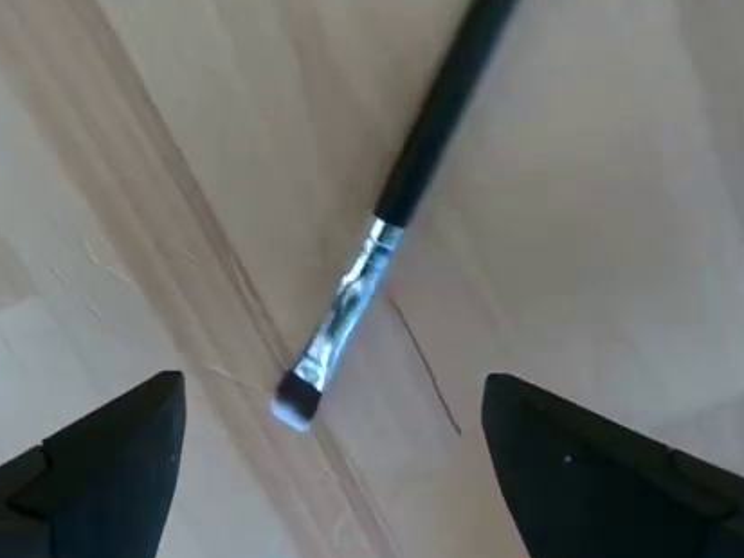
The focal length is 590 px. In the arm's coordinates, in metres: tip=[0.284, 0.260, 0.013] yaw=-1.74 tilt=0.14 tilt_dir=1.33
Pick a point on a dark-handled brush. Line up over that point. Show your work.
Dark-handled brush: at (307, 380)
Where the gripper would land: (347, 350)
Error right in the image: about -0.009 m
Error up in the image: about -0.009 m
Image right, in the arm's axes = (cos(yaw), sin(yaw)) = (cos(-1.74), sin(-1.74)) = (-0.168, -0.986)
Image up, in the arm's axes = (-sin(yaw), cos(yaw)) = (0.986, -0.168)
Move = error right * image right + error up * image up = -0.009 * (-0.168, -0.986) + (-0.009) * (0.986, -0.168) = (-0.007, 0.010) m
New position = tip + move = (0.284, 0.260) + (-0.007, 0.010) = (0.277, 0.270) m
Length of the move = sqrt((-0.007)^2 + 0.010^2) = 0.012 m
Lined up to begin with (within 0.02 m)? 0.012 < 0.02, so yes
